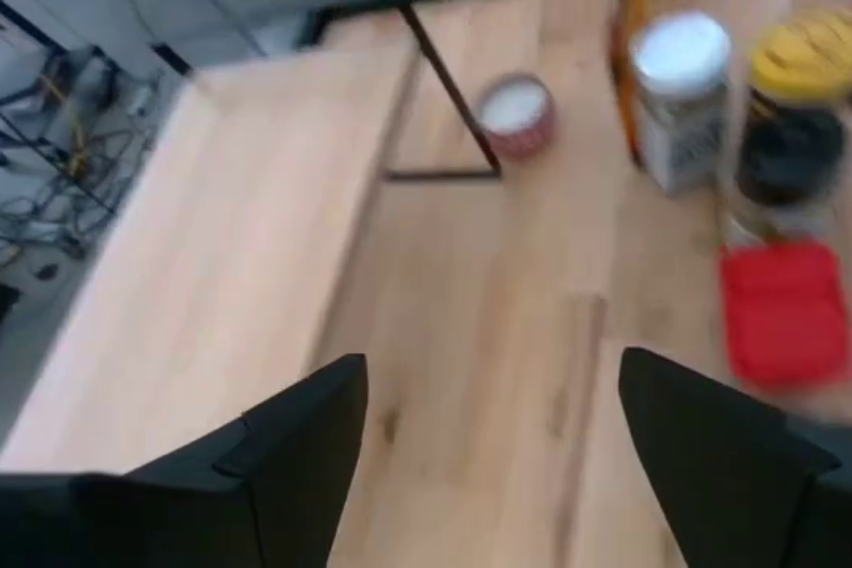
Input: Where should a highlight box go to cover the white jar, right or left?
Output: right
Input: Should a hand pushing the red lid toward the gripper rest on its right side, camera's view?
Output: yes
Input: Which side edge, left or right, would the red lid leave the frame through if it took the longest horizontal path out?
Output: left
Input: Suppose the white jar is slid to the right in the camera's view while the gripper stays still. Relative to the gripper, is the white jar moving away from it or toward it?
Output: away from it
